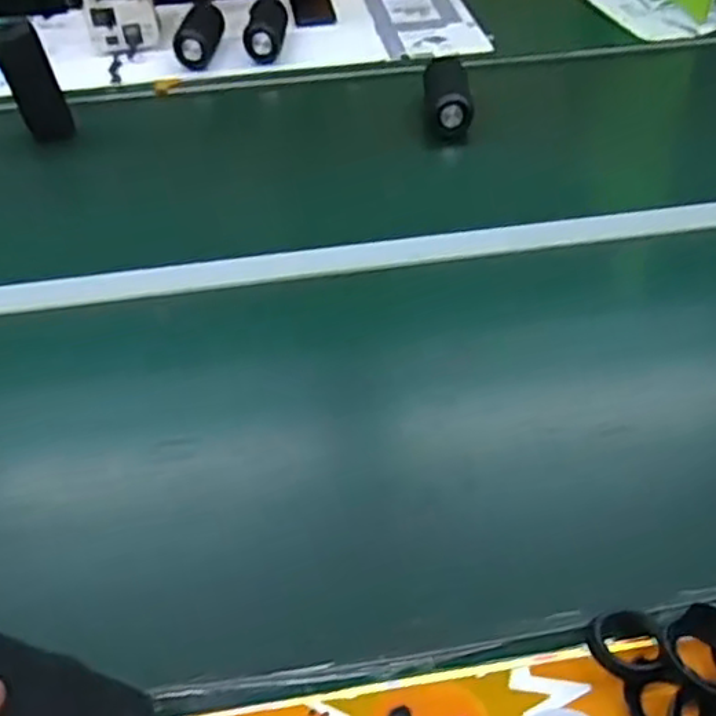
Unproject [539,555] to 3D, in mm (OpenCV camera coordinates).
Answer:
(212, 232, 875)

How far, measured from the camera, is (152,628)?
89.4 cm

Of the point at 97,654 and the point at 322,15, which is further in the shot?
the point at 322,15

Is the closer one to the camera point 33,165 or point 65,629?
point 65,629

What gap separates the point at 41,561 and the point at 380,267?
525 mm

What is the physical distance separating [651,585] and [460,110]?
72.3cm

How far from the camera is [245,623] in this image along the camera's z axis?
928 millimetres

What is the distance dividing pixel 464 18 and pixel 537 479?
102.3 cm

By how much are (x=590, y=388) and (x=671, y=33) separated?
35.63 inches

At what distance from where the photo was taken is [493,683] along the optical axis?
1.753 feet

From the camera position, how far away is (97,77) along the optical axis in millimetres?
1421

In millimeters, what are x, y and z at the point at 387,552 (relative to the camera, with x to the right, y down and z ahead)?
(38, 246, 950)

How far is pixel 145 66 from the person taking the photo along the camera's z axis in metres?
1.411

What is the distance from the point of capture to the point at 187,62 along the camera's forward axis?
1402 millimetres

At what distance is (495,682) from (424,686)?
51 millimetres

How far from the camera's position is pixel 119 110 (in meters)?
1.475

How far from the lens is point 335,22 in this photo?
5.095 ft

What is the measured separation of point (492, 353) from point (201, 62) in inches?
32.02

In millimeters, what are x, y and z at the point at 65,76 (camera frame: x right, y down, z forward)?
(-493, -469, 1421)

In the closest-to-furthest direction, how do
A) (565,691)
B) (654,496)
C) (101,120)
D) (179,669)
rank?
(565,691), (654,496), (179,669), (101,120)

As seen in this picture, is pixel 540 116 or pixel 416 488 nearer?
pixel 416 488

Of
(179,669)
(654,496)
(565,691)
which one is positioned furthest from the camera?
(179,669)

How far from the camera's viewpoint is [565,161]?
1.645m
